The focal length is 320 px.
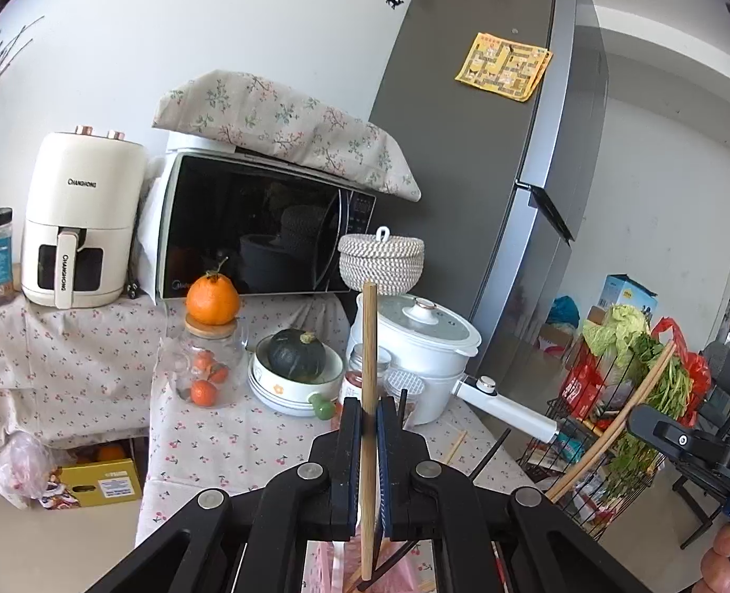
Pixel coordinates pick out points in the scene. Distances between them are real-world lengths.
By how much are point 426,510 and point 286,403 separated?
0.448 metres

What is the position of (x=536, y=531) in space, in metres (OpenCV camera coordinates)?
(0.034, 0.046, 0.045)

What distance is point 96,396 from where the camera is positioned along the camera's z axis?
16.84 inches

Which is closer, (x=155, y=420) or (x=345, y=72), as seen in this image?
(x=155, y=420)

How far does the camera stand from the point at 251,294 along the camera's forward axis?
24.30 inches

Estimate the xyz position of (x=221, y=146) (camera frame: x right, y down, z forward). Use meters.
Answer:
(-0.230, -0.248, 0.445)

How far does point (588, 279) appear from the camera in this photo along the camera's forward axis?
108.13 inches

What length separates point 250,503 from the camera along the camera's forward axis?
2.39 inches

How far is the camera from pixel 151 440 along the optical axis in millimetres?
367

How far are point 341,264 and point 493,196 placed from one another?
42.7cm

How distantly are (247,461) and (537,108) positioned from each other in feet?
3.152

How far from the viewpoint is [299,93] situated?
491 mm

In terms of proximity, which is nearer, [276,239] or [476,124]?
[276,239]

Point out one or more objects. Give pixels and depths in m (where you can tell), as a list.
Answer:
- microwave [264, 237]: 0.595 m
- wooden chopstick [369, 416]: 0.109 m
- jar [202, 361]: 0.436 m
- bowl [295, 385]: 0.463 m
- yellow box [100, 483]
- air fryer [76, 223]

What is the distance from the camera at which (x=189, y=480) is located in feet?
1.009

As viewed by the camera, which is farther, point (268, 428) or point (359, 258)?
point (359, 258)

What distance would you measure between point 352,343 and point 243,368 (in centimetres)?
19.9

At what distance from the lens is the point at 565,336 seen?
2420 millimetres
